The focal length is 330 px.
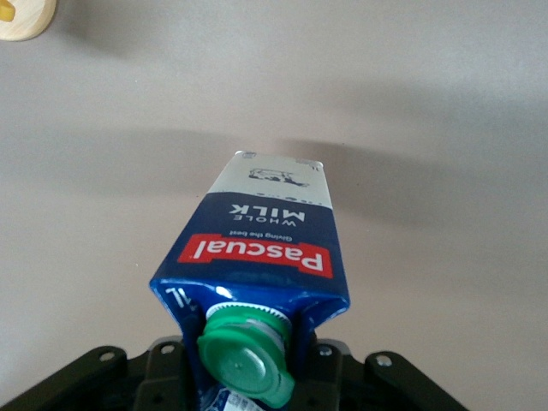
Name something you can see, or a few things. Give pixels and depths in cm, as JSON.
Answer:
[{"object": "green cap", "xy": [244, 360], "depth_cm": 11.2}, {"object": "carton", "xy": [265, 244], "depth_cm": 13.7}]

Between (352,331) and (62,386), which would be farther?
(352,331)

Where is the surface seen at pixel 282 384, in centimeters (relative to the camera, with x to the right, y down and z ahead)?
(0.2, 6.1, 11.4)

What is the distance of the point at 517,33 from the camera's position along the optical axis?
1.186 ft

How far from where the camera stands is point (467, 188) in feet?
1.415

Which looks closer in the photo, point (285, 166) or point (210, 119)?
point (285, 166)

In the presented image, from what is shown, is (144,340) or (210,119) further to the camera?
(144,340)

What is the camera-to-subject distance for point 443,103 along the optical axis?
0.393 meters

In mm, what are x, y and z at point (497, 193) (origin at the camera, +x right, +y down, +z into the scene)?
(289, -21, 430)

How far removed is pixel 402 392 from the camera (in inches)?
3.69

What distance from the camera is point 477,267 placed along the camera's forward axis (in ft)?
1.558

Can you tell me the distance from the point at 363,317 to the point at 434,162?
26.0cm

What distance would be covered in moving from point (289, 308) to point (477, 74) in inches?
15.60

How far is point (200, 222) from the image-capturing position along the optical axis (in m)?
0.149

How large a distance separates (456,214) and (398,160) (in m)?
0.114

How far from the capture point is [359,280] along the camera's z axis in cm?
49.7

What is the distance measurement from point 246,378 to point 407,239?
15.77 inches

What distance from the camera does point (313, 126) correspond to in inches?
16.31
